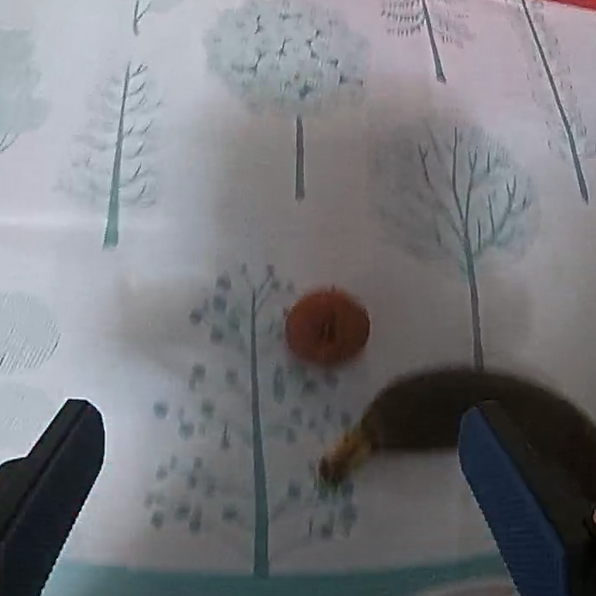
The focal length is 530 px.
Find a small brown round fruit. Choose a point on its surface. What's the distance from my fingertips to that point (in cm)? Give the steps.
Where the fingertips would meet: at (274, 407), depth ≈ 13.1 cm
Small brown round fruit: at (328, 325), depth ≈ 19.1 cm
Forward = object depth - fingertip depth = 19.1 - 13.1 = 6.0 cm
Right of the fingertips ≈ 2.0 cm
Down from the fingertips ≈ -1.5 cm
Distance = √(forward² + right² + down²) = √(6.0² + 2.0² + (-1.5)²) = 6.5 cm
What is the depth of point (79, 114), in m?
0.229
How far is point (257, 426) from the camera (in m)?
0.202
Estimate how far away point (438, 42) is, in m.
0.276
